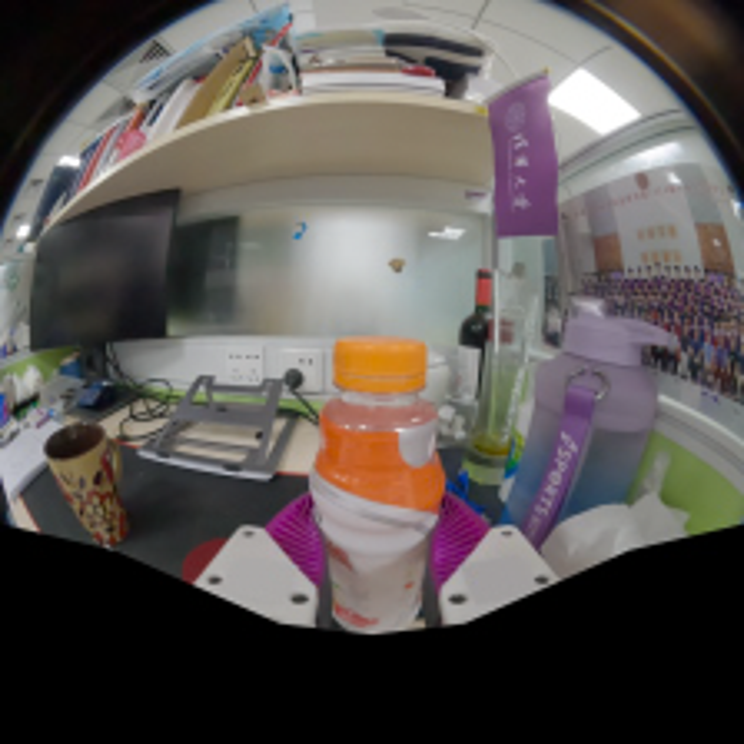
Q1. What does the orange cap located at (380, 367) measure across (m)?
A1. 0.017 m

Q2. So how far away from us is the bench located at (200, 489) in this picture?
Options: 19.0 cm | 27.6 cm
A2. 27.6 cm

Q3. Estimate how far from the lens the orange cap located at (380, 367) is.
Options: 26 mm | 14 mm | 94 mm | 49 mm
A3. 94 mm

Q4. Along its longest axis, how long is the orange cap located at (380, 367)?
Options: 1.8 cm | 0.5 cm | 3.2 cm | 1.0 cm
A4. 3.2 cm

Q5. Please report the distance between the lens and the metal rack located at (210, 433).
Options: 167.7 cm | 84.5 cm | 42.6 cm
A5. 42.6 cm

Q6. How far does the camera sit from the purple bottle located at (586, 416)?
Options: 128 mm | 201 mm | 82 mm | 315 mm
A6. 128 mm

